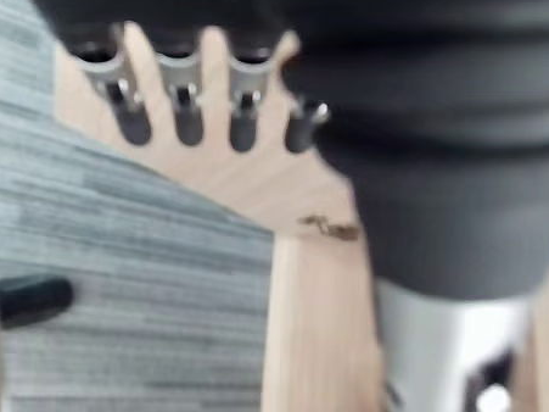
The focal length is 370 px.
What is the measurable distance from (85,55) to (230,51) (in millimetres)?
40

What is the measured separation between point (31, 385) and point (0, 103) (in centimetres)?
40.8

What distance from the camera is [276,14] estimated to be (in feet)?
0.172

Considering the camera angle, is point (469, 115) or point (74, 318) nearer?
point (469, 115)

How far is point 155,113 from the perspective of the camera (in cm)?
40.9

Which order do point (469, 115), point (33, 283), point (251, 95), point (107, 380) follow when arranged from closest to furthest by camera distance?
point (469, 115) → point (251, 95) → point (33, 283) → point (107, 380)

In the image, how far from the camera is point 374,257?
0.049 metres

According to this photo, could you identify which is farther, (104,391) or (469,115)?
(104,391)

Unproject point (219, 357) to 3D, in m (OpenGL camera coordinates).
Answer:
(-0.097, -0.267, -0.629)

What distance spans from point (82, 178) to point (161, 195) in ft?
0.421

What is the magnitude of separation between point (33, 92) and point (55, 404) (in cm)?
46.3

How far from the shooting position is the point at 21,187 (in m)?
0.511

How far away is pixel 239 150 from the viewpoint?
166mm

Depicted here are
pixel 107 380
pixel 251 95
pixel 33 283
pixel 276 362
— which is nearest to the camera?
pixel 251 95

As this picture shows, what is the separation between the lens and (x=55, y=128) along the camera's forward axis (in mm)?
552

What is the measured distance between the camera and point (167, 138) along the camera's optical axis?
0.461 meters

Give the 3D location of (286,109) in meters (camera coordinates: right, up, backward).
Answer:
(0.010, 0.089, -0.348)

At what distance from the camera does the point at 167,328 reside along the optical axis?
1.936ft

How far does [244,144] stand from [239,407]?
1.996 feet

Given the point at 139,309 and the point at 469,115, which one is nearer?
the point at 469,115

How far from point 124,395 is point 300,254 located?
371 mm

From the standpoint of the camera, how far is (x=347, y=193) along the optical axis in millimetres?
483

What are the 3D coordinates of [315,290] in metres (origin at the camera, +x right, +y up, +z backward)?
(0.075, -0.154, -0.676)
